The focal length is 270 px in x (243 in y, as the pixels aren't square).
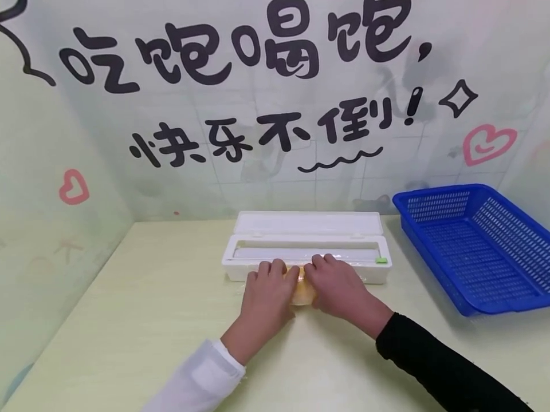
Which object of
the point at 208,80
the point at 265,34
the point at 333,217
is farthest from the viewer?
the point at 333,217

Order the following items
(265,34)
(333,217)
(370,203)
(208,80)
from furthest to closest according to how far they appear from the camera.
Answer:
(370,203) > (333,217) > (208,80) > (265,34)

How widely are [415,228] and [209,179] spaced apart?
0.495 m

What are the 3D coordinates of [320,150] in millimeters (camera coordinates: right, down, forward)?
(105, -140, 613)

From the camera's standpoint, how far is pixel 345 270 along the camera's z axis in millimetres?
446

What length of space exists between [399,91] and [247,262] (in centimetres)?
48.4

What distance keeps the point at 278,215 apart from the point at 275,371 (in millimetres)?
334

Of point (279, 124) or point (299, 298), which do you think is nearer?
point (299, 298)

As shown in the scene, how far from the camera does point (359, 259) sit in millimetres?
549

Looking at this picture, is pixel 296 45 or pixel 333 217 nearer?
pixel 296 45

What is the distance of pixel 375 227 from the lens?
23.21 inches

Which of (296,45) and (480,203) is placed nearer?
(296,45)

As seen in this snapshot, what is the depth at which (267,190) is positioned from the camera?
704mm

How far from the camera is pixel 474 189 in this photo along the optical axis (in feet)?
2.086

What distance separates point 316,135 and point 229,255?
33.6 cm

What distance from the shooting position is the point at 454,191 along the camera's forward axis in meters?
0.644

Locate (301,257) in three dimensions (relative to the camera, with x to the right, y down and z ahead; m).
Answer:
(0.057, 0.121, 0.576)

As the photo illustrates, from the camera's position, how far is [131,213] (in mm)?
786

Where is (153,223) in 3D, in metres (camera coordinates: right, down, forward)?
(-0.334, 0.053, 0.815)

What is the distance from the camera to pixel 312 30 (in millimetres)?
449

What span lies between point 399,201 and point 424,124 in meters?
0.200

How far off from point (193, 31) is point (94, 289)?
60.3 cm

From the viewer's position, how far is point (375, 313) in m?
0.385
